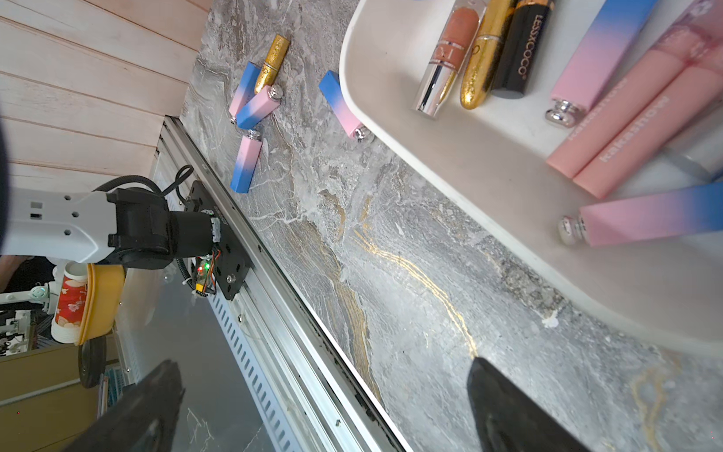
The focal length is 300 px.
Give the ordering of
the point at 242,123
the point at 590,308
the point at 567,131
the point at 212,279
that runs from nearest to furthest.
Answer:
the point at 590,308 → the point at 567,131 → the point at 242,123 → the point at 212,279

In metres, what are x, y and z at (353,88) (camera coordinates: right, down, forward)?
(-0.007, -0.092, 0.209)

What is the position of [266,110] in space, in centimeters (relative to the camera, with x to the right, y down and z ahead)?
(-12.1, -13.6, 35.5)

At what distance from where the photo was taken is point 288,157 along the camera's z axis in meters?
0.34

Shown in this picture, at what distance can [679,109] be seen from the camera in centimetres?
15.4

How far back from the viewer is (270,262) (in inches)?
14.21

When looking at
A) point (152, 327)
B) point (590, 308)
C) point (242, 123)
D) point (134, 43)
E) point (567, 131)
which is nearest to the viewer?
point (590, 308)

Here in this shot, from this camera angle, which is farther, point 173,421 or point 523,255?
point 523,255

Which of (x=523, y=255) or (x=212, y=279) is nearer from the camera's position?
(x=523, y=255)

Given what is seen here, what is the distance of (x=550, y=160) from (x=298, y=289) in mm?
259

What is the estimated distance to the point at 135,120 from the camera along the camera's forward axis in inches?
20.98

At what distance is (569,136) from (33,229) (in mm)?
409

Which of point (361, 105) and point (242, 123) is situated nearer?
point (361, 105)

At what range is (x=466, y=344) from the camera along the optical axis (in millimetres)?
226

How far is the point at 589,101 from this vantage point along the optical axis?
17.3cm

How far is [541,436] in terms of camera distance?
7.2 centimetres

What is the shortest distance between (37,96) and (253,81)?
39.9 cm

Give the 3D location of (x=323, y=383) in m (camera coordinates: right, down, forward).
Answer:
(-0.042, 0.148, 0.309)

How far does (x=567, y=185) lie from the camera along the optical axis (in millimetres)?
191

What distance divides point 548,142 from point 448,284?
0.11m

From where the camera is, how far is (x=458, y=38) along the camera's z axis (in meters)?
0.21

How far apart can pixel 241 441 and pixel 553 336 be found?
382mm

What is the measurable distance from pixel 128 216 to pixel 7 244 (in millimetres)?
95
